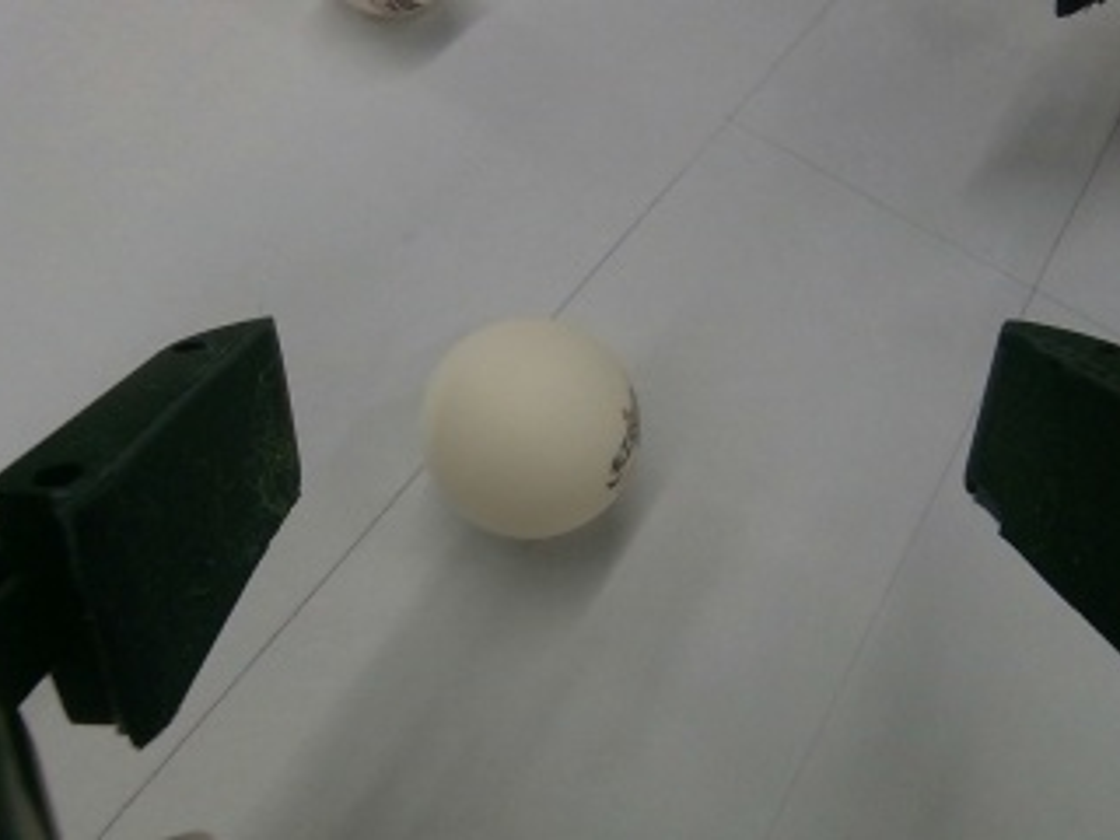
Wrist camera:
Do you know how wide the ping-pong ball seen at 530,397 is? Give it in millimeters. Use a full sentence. A grasp on the ping-pong ball seen at 530,397 requires a jaw opening of about 37 millimeters.
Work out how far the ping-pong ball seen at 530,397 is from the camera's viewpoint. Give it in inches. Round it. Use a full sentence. The ping-pong ball seen at 530,397 sits 5 inches from the camera.
